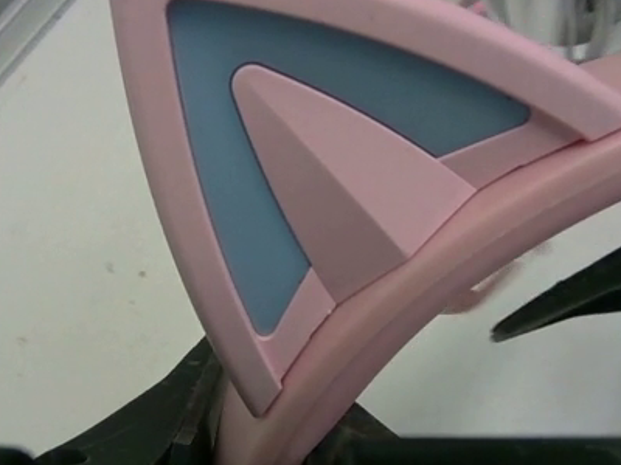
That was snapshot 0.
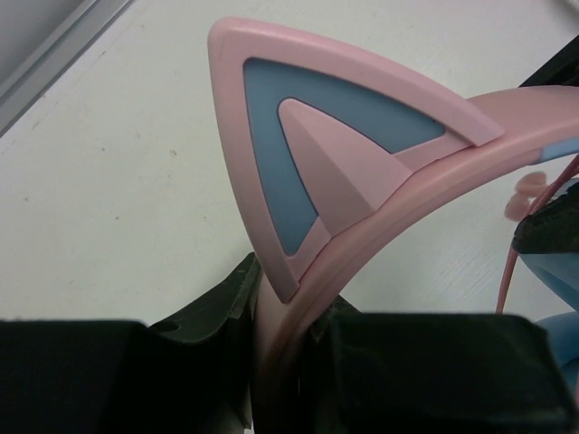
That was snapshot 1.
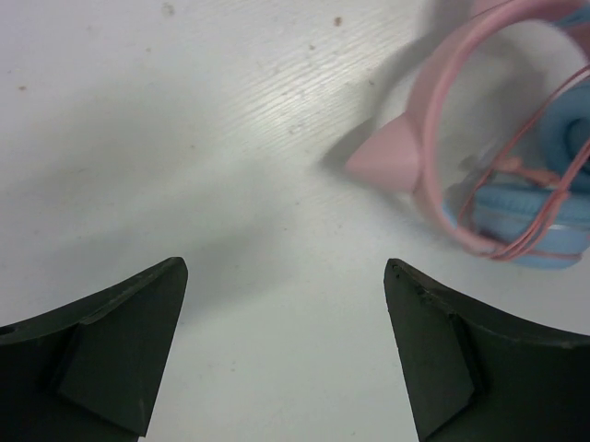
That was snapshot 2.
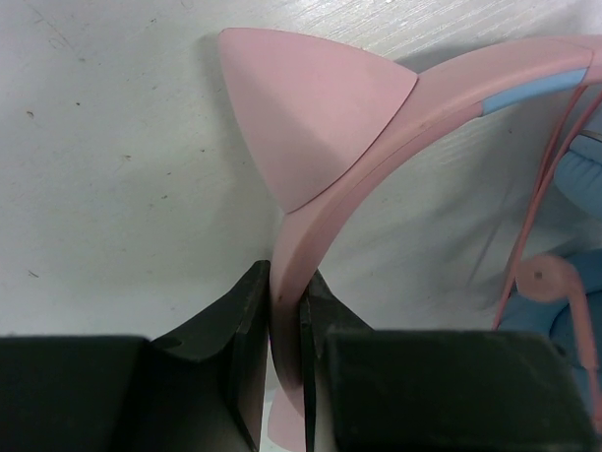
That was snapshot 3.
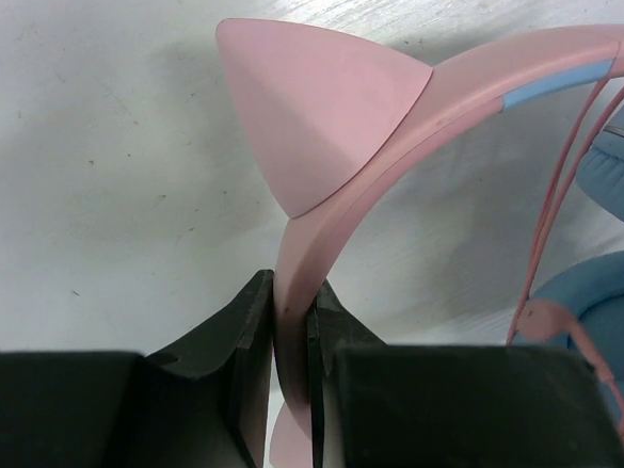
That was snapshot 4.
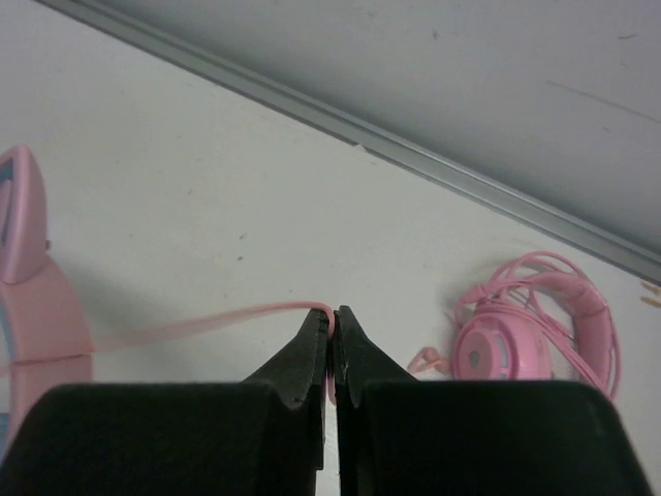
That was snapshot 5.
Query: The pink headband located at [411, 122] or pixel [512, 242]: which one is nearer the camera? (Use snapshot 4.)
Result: The pink headband located at [411, 122]
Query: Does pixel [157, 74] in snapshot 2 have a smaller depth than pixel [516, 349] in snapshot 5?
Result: Yep
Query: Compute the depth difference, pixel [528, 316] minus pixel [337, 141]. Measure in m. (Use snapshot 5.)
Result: About -0.159 m
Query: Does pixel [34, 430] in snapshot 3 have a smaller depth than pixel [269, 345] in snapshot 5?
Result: Yep
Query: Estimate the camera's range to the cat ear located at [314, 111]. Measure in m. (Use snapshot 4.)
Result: About 0.099 m
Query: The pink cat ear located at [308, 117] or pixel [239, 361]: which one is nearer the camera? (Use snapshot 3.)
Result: Pixel [239, 361]
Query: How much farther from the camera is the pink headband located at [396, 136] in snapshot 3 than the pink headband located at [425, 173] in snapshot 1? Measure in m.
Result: 0.028 m
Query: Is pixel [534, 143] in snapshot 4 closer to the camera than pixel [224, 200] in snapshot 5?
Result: Yep
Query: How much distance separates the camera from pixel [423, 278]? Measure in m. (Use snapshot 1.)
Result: About 0.394 m
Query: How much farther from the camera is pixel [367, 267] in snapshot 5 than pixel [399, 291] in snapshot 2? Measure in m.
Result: 0.360 m
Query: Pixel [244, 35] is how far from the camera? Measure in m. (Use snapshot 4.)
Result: About 0.101 m
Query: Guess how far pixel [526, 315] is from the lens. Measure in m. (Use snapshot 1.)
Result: About 0.390 m
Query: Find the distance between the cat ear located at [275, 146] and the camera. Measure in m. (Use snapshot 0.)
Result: About 0.062 m
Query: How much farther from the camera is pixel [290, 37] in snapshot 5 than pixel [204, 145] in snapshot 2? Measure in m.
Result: 0.293 m
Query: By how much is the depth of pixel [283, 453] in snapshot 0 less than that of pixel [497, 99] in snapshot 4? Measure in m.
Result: 0.020 m
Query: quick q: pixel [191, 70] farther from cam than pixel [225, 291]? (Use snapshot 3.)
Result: Nope
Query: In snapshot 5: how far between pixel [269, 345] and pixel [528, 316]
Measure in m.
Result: About 0.267 m
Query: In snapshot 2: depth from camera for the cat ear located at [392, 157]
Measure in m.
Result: About 0.210 m
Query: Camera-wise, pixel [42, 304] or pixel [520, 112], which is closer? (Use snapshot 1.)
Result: Pixel [520, 112]
